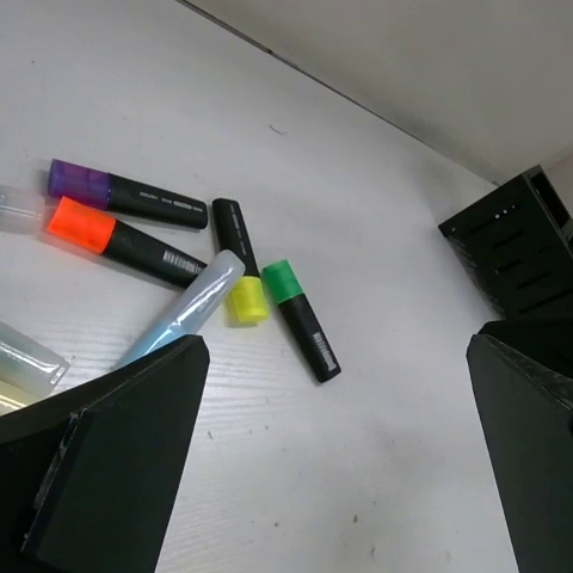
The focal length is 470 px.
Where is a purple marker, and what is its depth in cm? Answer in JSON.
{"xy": [100, 190], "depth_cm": 29.8}
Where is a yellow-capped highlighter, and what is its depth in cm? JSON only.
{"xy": [246, 301], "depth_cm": 34.4}
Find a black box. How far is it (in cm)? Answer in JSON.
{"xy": [519, 244], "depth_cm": 58.8}
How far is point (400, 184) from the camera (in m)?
0.62
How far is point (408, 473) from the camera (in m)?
0.41
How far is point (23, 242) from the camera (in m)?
0.27
